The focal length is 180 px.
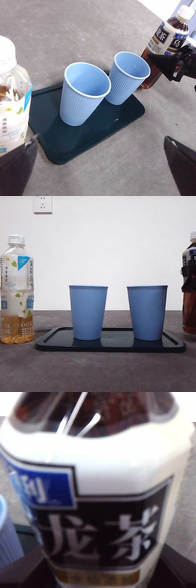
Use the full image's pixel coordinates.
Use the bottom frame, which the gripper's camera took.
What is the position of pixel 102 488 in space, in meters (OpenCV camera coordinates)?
(0.001, 0.000, 0.047)

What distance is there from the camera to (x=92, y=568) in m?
0.062

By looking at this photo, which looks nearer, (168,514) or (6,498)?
(168,514)

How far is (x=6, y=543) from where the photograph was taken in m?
0.122

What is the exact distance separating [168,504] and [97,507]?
0.039 m

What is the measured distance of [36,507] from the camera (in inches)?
2.07

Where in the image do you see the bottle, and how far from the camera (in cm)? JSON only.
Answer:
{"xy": [98, 494], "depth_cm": 4.7}

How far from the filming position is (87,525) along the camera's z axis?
0.052 metres

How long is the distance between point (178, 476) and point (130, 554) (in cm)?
3.7

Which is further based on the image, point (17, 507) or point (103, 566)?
point (17, 507)

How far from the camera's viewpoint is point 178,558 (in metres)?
0.081

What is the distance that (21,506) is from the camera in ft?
0.941

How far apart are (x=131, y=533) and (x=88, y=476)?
0.023 metres

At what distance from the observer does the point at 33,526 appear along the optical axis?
0.061m

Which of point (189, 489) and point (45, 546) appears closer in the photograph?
point (45, 546)

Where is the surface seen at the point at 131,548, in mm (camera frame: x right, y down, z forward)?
(11, 19, 59)

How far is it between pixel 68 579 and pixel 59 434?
0.051 metres

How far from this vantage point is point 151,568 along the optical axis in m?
0.080
